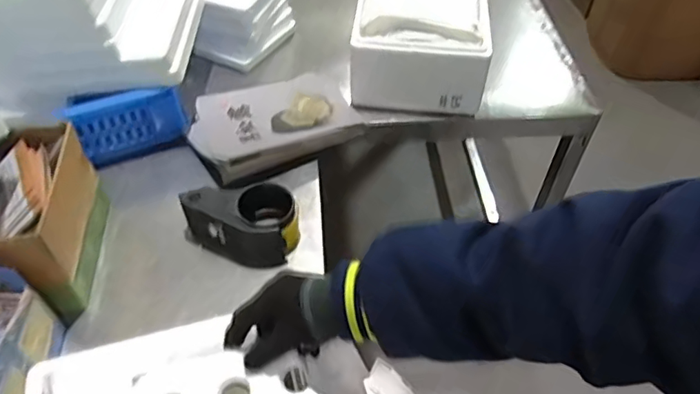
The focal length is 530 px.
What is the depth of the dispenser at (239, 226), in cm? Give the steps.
Edges: (187, 225), (299, 225)
True size ≈ 15.3 cm
Size in the image = 299 − 187 = 112 px
Distance = focal length × true size / size in the image = 530 × 15.3 / 112 = 72.4 cm
